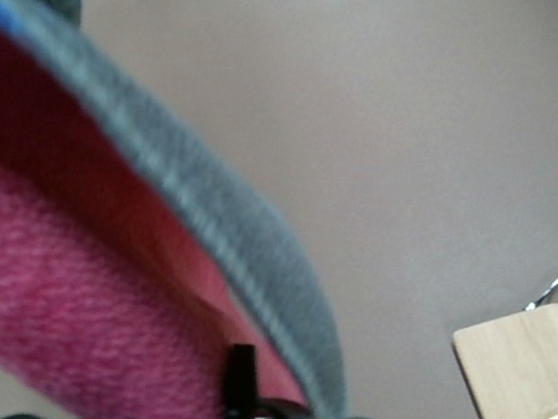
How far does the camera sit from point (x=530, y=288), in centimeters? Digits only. 45.5
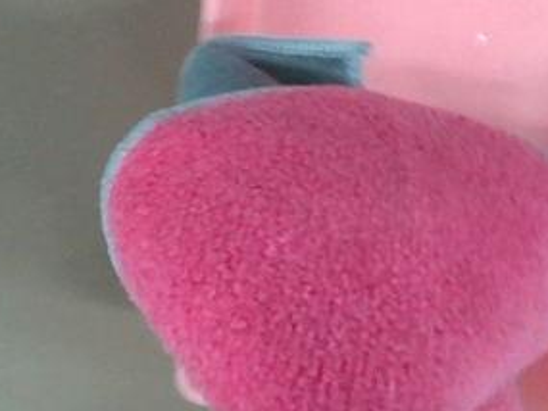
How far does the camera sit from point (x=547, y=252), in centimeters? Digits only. 14.0
